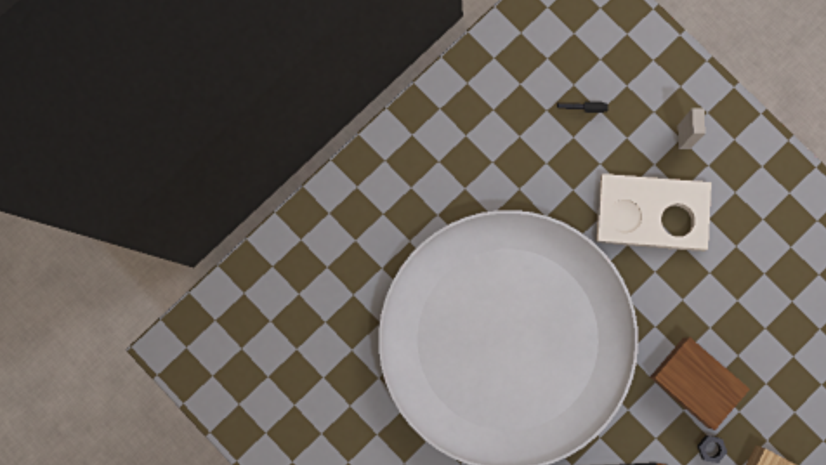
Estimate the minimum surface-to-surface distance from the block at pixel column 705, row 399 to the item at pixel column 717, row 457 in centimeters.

0.8 cm.

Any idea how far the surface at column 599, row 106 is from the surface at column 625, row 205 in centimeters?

11.3 cm.

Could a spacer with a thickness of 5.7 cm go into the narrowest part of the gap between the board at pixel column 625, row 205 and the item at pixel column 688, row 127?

Nope.

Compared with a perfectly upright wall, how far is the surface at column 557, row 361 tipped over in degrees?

90 deg.

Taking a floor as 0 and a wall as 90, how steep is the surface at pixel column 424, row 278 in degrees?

26 deg.

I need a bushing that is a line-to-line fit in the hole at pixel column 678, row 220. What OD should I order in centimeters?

3.7 cm.

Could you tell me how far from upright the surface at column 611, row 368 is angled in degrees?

61 deg.

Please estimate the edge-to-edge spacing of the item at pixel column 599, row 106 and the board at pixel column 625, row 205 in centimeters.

7.1 cm.

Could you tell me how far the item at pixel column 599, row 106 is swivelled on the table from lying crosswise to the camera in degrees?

3 deg.

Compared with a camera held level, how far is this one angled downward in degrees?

81 deg.

